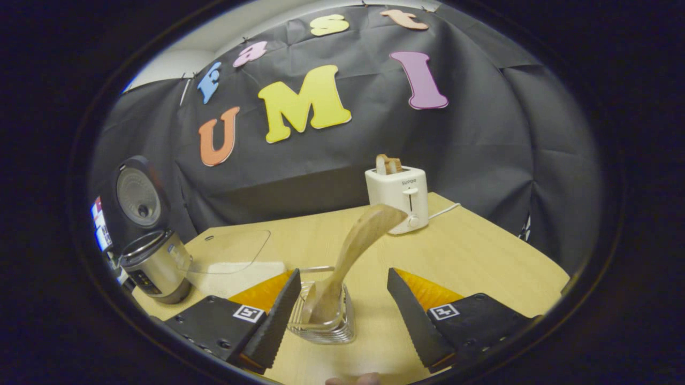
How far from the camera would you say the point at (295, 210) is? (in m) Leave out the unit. 0.719
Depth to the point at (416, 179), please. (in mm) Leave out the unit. 383
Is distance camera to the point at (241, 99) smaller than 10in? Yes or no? no
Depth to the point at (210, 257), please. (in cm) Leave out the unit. 44.7
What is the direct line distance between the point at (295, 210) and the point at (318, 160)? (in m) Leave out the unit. 0.257
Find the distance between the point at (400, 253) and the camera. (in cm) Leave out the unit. 34.9
